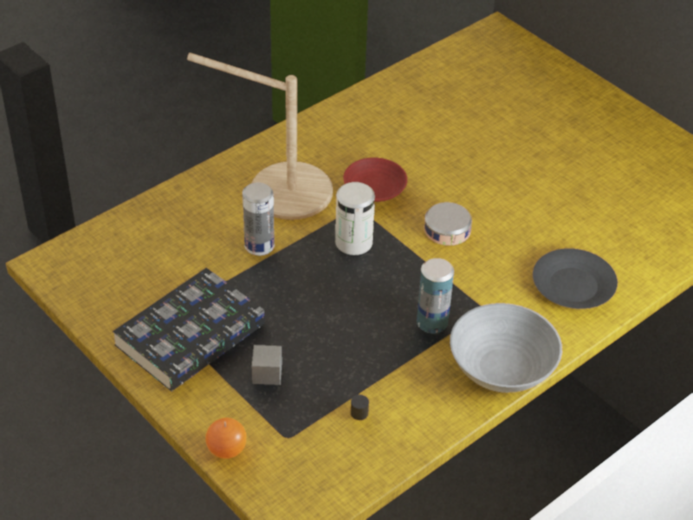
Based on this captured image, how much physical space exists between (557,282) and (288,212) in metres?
0.502

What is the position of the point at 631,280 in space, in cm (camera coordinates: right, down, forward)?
(50.5, 3.6, 239.6)

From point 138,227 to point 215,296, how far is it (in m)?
0.259

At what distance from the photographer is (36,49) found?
14.084ft

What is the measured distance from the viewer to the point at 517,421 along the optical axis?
327.9 cm

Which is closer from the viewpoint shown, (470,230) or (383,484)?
(383,484)

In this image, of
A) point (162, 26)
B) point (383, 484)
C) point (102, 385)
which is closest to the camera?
point (383, 484)

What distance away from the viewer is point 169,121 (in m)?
4.055

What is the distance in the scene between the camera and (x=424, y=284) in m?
2.219

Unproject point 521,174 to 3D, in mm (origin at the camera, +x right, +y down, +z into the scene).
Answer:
(336, -163, 2591)

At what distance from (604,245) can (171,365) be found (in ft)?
2.698

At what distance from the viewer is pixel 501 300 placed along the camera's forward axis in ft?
7.723

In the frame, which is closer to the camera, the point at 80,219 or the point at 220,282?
the point at 220,282

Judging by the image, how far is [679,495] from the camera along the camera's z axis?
221.1cm

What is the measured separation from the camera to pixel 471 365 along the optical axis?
223.6cm

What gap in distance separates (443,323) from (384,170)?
41.4cm

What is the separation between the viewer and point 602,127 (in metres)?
2.697

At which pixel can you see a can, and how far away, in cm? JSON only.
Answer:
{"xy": [354, 218], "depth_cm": 235.5}
